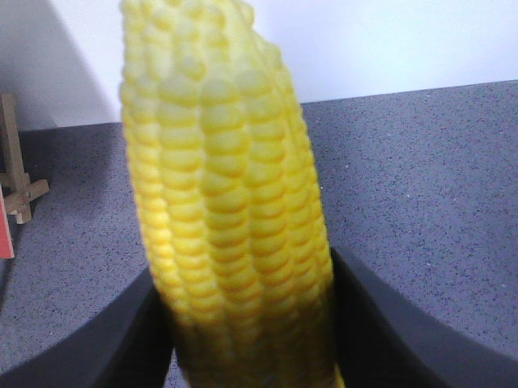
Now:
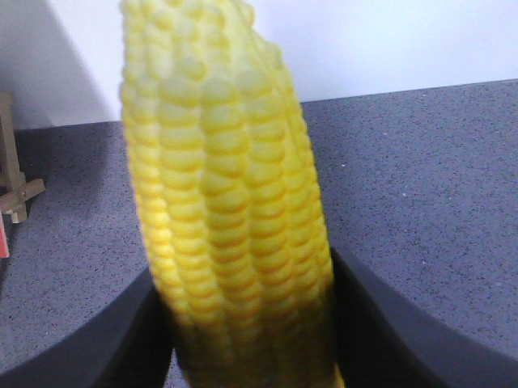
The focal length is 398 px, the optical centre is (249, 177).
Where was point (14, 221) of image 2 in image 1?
[18, 221]
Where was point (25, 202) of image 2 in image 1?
[29, 203]
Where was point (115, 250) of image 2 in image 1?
[119, 251]
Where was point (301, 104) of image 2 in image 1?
[302, 105]
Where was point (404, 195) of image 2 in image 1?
[408, 196]
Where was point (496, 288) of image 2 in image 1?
[501, 290]
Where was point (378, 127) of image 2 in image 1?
[382, 128]
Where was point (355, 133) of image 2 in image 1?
[359, 134]
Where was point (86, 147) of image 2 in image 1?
[90, 148]
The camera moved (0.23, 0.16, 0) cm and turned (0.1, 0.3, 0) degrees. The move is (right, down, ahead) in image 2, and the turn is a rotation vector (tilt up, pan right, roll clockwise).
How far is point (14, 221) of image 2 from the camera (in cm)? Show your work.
Match in image 1: (18, 221)
Lens distortion: small
Corrected for the turn = (18, 221) rotated by (-0.1, -0.3, 0) degrees = (15, 222)
Parallax in x = 15 - 14 = 1 px, too small to triangulate
Estimated depth ~ 51.8 cm
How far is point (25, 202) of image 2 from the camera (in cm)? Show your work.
Match in image 1: (29, 203)
Lens distortion: small
Corrected for the turn = (29, 203) rotated by (-0.1, -0.3, 0) degrees = (26, 204)
Parallax in y = 204 - 202 = 2 px, too small to triangulate
Estimated depth ~ 54.6 cm
